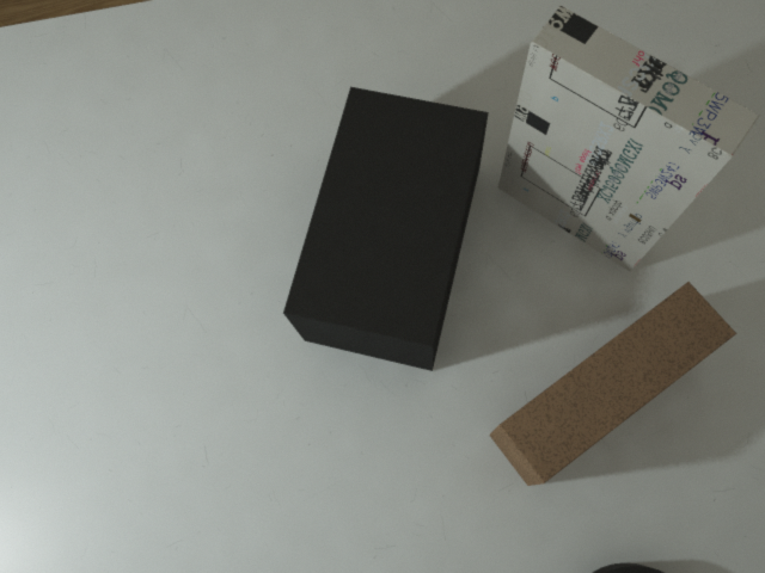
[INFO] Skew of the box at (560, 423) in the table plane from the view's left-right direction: 36 deg
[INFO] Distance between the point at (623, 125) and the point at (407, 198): 15.0 cm
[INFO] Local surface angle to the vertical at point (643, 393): 90 deg
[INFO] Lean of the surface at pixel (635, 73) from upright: 90 deg
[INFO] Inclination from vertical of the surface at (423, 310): 90 deg
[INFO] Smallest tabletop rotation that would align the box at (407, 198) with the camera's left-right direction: 76 deg
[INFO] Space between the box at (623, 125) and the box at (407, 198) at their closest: 1.8 cm
